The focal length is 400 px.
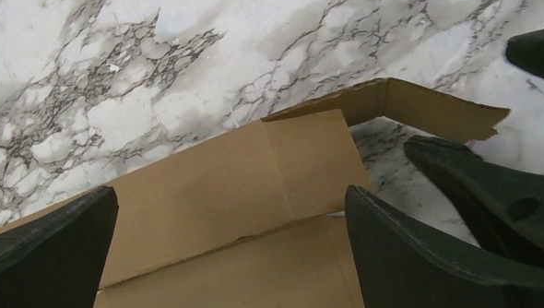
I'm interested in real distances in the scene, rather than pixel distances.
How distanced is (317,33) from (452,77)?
0.090 m

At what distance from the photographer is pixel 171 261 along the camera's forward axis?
180 millimetres

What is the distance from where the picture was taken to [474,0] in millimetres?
252

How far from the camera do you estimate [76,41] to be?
12.29 inches

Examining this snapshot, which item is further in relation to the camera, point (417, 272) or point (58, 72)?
point (58, 72)

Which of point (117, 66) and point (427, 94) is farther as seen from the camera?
point (117, 66)

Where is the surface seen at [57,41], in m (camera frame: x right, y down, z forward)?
(-0.177, -0.093, 0.316)

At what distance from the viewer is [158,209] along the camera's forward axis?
18.5cm

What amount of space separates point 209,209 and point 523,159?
188mm

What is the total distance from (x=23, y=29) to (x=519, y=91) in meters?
0.375

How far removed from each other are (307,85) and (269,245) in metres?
0.111

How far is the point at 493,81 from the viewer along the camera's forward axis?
9.75 inches

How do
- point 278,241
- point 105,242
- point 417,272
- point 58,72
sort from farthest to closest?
1. point 58,72
2. point 278,241
3. point 105,242
4. point 417,272

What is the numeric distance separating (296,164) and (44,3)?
283 millimetres

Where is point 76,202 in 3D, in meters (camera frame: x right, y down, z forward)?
(-0.061, 0.015, 0.121)

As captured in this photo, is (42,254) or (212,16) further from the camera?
(212,16)

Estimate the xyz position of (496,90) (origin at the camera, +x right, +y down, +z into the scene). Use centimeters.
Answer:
(13.5, -3.8, 24.7)

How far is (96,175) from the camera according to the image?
0.990ft

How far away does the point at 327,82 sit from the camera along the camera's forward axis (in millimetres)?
268

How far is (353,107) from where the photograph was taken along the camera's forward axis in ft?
0.648

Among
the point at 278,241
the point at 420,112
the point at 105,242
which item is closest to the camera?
the point at 105,242

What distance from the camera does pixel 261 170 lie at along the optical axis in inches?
6.89

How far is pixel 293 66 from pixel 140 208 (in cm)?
14.4
